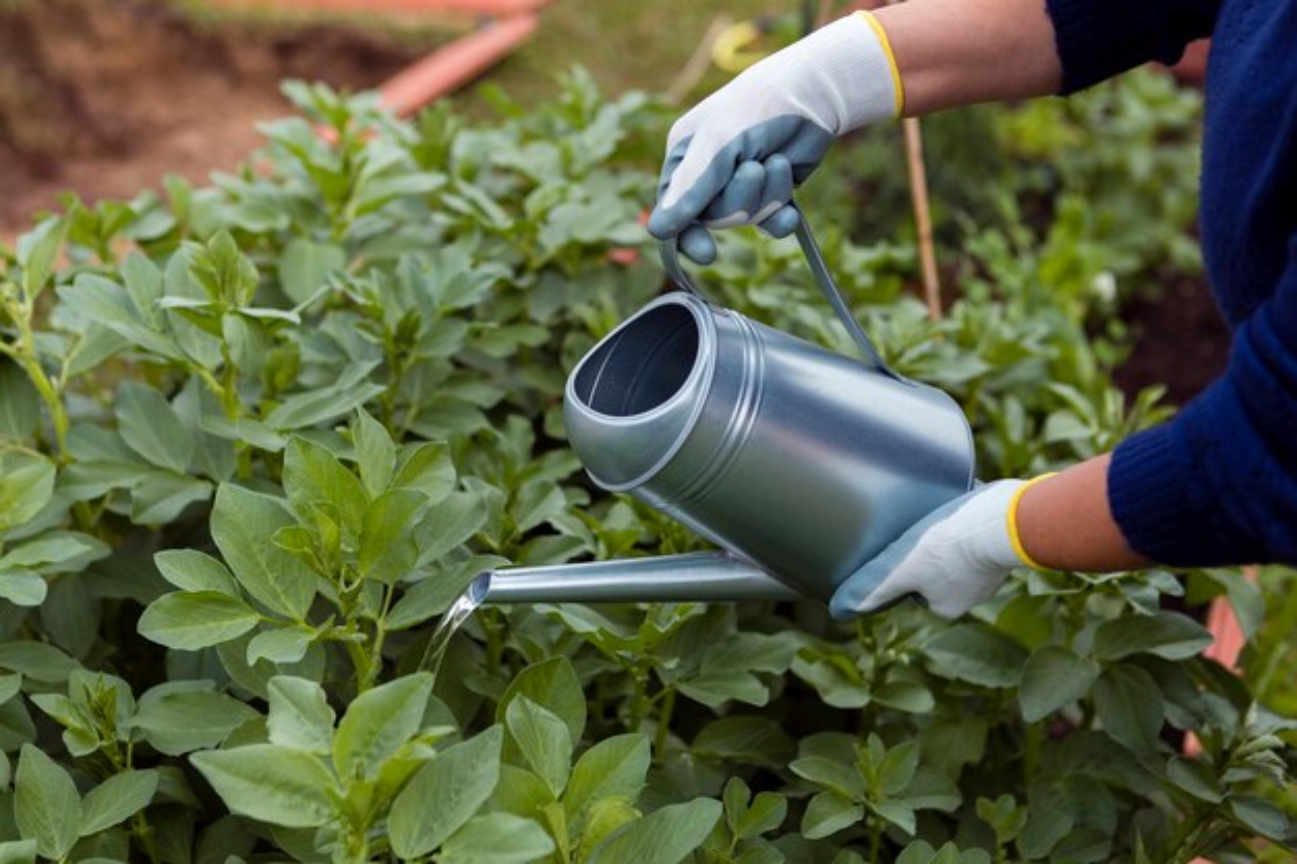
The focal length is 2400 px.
How far is the white gardening glove seen at (771, 133) to the watering can handle seen at (819, 280)?
(A) 0.15 metres (B) 0.10 metres
(B)
How far is point (427, 473) to the watering can seen at (748, 454)?
(A) 0.22 metres (B) 0.14 metres
(A)
How far is the watering can spout seen at (635, 581) to the yellow glove cuff seen at (889, 59)?
(A) 0.09 metres (B) 0.19 metres (C) 0.40 metres
(C)
How far is point (131, 724) to the wooden stake seen at (923, 214)?
(A) 0.54 metres (B) 0.79 metres (C) 1.64 metres (D) 1.14 metres
(D)
How far is point (794, 485) to point (587, 173)?
(A) 0.35 metres (B) 1.03 metres (C) 0.72 metres (D) 0.50 metres
(C)
Tell me the distance between the camera and the white gardening glove seen at (771, 133).
(A) 0.81 metres (B) 0.42 metres (C) 1.58 metres
(C)
How far off is the watering can seen at (748, 454) from whoever took this picture?
(A) 15.13 metres (B) 1.46 metres (C) 6.94 metres (D) 3.19 metres
(B)
the wooden stake further from lens than the yellow glove cuff seen at (889, 59)
(A) Yes (B) No
(A)
